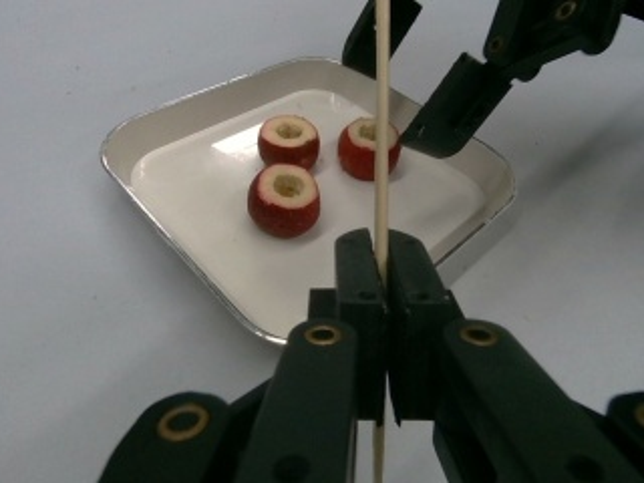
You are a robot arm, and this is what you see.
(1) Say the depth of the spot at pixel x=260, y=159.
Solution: around 0.219 metres
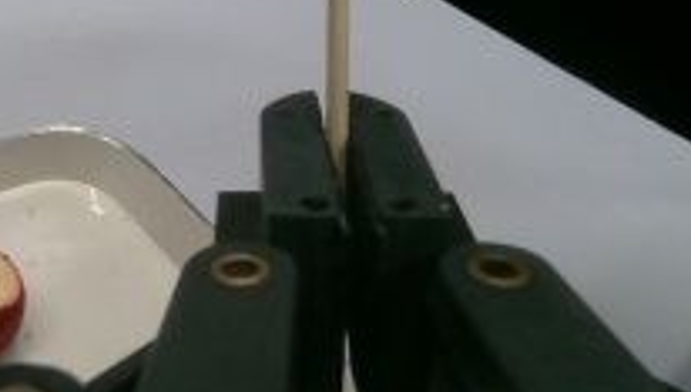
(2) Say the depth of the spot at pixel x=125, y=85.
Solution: around 0.309 metres
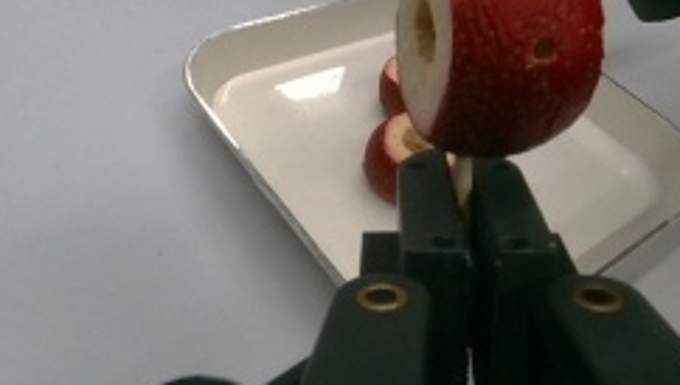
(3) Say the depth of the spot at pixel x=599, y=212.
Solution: around 0.210 metres
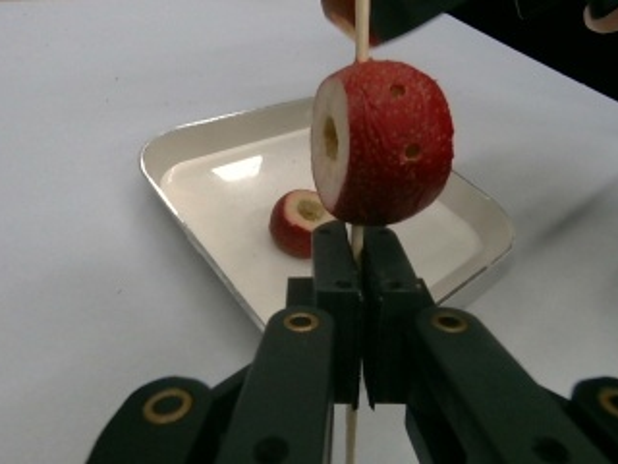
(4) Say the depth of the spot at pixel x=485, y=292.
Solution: around 0.203 metres
